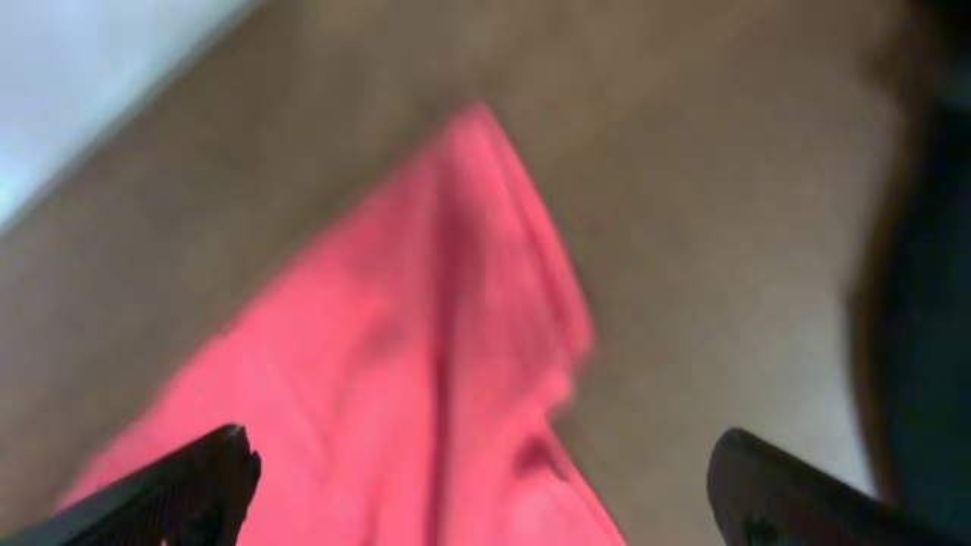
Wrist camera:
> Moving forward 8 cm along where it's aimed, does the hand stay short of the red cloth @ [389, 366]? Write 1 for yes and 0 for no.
1
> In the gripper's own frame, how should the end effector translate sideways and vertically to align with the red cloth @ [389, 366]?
4.2 cm left and 6.0 cm down
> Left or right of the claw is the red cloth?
left
